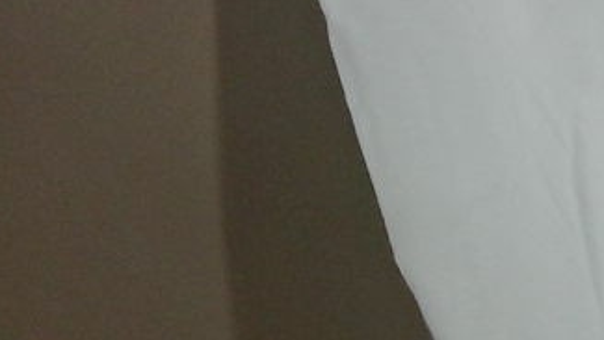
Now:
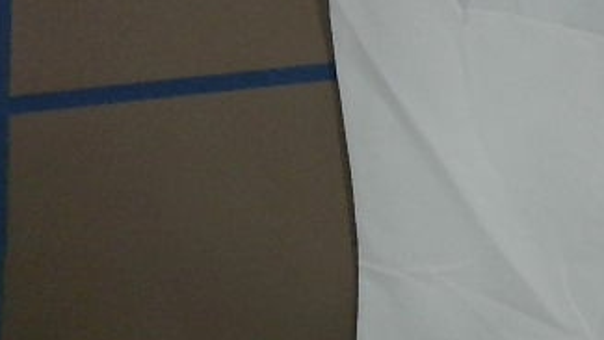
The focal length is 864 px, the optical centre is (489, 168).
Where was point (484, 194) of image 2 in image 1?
out of view
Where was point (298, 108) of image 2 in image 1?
out of view
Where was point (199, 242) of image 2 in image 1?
out of view
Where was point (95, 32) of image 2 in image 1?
out of view
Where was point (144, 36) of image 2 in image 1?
out of view
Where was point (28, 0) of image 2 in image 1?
out of view
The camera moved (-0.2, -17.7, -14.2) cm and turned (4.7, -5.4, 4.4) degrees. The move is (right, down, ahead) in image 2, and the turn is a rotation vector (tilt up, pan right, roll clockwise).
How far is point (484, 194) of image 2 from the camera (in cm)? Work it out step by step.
Match in image 1: out of view, so can't triangulate
Estimated depth ≈ 45.1 cm
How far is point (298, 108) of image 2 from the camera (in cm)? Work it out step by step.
Match in image 1: out of view, so can't triangulate
Estimated depth ≈ 46.2 cm
